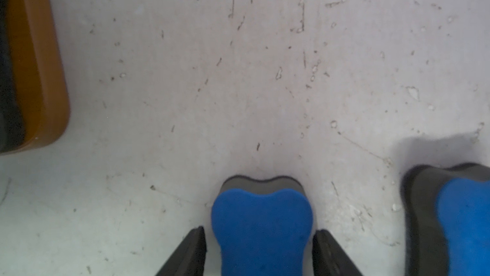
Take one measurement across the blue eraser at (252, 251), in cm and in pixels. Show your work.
Physical size ≈ 3.0 cm
Edge pixels: (221, 251), (304, 251)
Size in pixels = 304 − 221 = 83 px
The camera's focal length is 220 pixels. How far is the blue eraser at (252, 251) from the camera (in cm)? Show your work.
Depth = focal length × physical size / size in pixels = 220 × 3.0 / 83 = 8.0 cm
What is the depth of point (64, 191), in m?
0.101
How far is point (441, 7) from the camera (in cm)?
9.3
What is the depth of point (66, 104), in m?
0.097
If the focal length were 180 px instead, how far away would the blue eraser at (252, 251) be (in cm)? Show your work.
Depth = focal length × physical size / size in pixels = 180 × 3.0 / 83 = 6.5 cm
